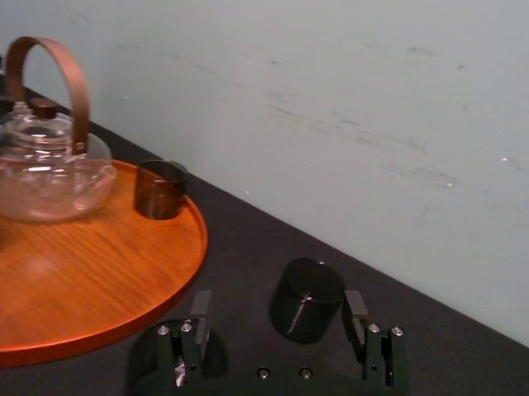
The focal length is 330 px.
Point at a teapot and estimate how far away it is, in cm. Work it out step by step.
Position in the image: (58, 172)
Edge pixels: (58, 43), (58, 221)
Span in pixels = 221 − 43 = 178 px
True span ≈ 18.7 cm
Distance from the camera = focal length × true span / span in pixels = 330 × 18.7 / 178 = 34.7 cm
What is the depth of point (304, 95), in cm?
46.5
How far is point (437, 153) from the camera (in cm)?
41.8
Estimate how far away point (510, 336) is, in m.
0.44
